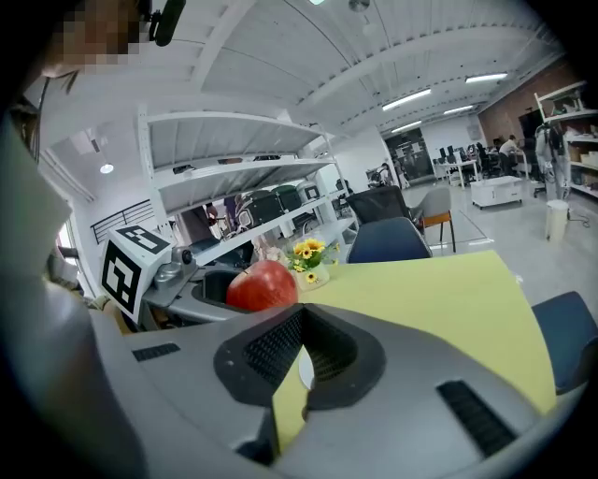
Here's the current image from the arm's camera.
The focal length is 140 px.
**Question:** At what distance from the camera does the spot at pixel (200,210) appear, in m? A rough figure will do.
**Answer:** 1.2 meters.

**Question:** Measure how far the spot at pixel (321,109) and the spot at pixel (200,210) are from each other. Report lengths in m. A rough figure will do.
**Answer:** It's about 3.4 meters.

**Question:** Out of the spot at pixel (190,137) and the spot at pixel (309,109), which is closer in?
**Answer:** The spot at pixel (190,137), by the look of it.

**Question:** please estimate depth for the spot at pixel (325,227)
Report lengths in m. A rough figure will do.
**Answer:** Around 2.0 meters.

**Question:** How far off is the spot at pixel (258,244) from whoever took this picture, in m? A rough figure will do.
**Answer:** Estimated at 1.9 meters.

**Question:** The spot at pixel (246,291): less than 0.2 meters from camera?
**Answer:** yes

